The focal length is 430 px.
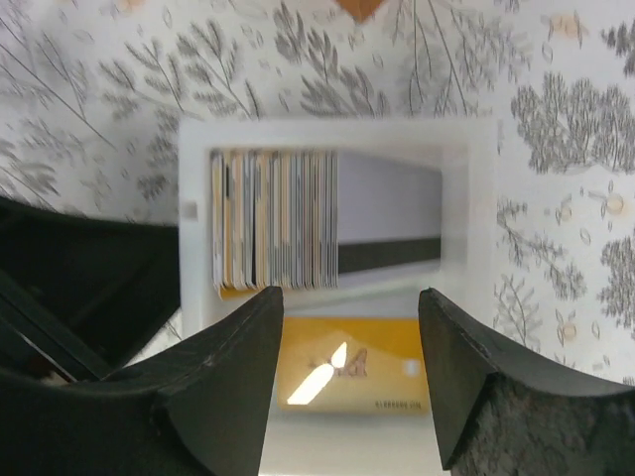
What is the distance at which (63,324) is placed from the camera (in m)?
0.15

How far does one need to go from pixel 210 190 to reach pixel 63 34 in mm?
171

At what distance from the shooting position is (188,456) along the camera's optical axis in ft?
0.22

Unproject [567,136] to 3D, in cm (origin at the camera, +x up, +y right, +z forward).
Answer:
(5.4, 13.1, 21.5)

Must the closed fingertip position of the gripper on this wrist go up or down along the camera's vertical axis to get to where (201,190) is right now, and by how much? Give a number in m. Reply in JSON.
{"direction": "up", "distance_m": 0.038}

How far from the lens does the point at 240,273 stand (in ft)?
0.56

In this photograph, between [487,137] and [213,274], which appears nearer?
[487,137]

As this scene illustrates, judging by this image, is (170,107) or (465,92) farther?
(170,107)

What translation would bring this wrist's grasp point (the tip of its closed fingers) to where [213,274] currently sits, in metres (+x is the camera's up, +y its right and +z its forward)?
(0.006, -0.052, 0.024)

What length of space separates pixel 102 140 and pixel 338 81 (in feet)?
0.46

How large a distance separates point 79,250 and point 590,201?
23.9 cm

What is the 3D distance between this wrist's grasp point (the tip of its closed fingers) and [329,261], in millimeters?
21

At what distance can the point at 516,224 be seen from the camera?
22.2 centimetres

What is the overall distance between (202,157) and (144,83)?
116 millimetres

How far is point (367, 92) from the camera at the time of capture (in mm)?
232

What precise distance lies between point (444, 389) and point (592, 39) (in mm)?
210

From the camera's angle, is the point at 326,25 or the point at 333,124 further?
the point at 326,25

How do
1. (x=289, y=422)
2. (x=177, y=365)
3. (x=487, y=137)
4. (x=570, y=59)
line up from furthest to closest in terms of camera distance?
(x=289, y=422) → (x=570, y=59) → (x=487, y=137) → (x=177, y=365)

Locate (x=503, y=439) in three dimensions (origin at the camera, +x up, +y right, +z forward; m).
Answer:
(-0.031, 0.028, 0.062)

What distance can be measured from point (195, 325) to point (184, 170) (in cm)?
6.1

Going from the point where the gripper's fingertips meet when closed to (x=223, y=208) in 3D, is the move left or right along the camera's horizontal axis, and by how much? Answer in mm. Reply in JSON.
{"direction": "left", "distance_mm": 48}

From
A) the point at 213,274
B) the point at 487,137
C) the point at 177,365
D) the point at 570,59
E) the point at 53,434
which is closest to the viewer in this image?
the point at 53,434

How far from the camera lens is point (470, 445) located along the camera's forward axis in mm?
80

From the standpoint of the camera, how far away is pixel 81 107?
0.26m

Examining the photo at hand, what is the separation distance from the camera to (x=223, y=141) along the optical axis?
0.550ft

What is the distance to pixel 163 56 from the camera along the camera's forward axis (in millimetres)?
250

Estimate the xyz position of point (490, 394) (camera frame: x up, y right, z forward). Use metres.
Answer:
(-0.026, 0.029, 0.069)
